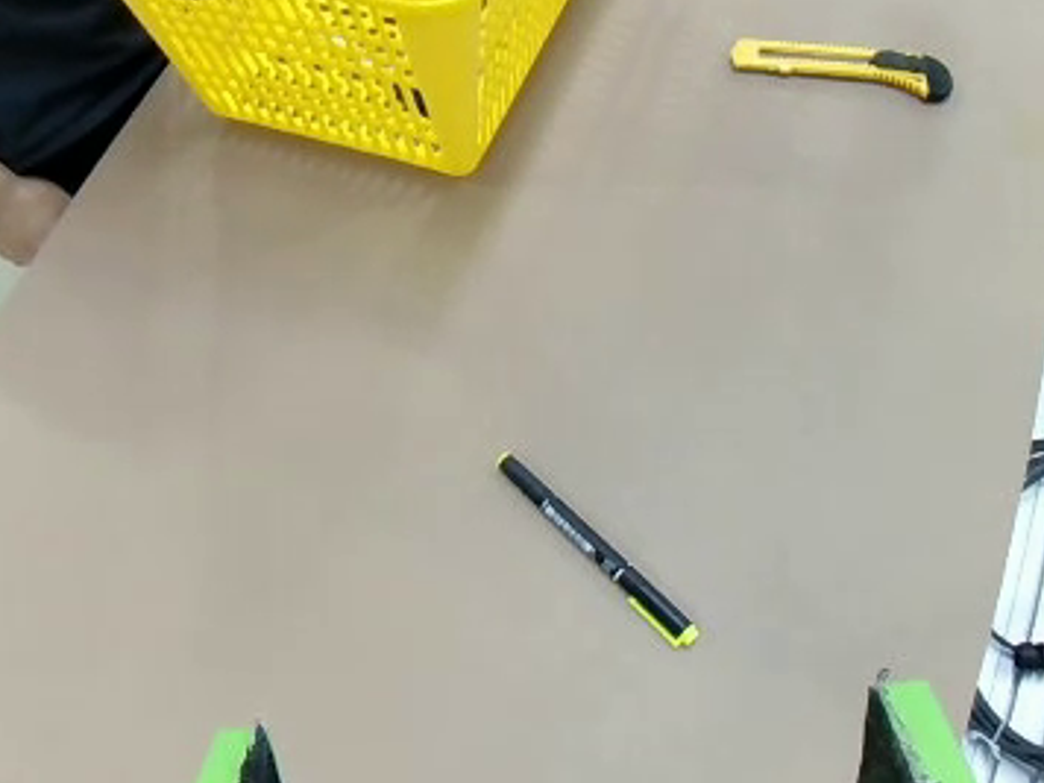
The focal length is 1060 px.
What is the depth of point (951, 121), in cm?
62.1
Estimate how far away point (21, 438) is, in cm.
57.3
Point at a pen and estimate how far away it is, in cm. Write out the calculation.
Location: (646, 599)
Opposite edges: (503, 455), (690, 641)
Apparent size = √((690 − 503)² + (641 − 455)²) = 264 px
Actual size ≈ 13.3 cm
Depth = focal length × actual size / apparent size = 1060 × 13.3 / 264 = 53.4 cm
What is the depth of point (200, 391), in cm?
57.7
